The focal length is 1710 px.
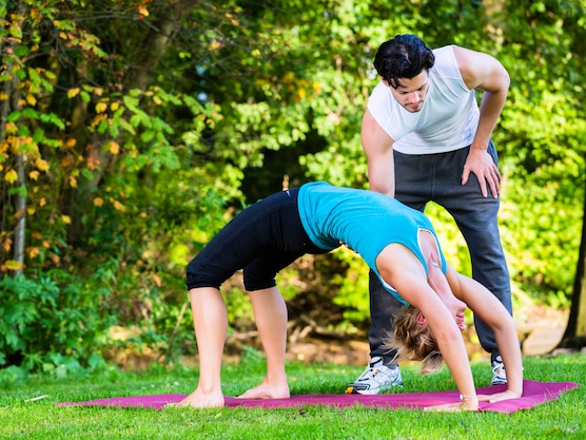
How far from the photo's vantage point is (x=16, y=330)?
1404cm

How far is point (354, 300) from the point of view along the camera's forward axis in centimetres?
2635

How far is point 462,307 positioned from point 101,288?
8615 mm

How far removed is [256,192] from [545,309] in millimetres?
6191

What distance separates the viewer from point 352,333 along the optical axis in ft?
95.3

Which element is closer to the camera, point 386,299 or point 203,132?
point 386,299

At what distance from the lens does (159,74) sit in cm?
1709

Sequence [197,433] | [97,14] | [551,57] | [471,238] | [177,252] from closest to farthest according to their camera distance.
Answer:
[197,433] → [471,238] → [97,14] → [177,252] → [551,57]

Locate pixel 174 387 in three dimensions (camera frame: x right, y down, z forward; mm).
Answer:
(-736, 1040, 10614)

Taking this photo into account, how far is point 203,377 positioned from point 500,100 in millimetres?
2337

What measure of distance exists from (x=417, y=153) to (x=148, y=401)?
2.17 meters

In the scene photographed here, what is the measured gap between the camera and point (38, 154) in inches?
541

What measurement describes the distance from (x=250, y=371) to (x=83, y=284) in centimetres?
183

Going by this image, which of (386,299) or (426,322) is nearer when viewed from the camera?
(426,322)

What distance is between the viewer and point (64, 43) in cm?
1495

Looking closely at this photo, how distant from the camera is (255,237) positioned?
7626 mm

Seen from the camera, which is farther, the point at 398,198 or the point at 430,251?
the point at 398,198

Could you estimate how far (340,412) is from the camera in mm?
7136

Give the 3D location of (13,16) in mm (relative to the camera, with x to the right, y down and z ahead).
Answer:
(-2018, -1467, 12340)

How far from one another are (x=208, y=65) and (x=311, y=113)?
8991 mm

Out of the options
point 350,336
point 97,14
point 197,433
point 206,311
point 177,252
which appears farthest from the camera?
point 350,336

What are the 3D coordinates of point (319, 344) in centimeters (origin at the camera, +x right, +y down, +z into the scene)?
(45, 206, 2831)

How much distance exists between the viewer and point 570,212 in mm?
26398
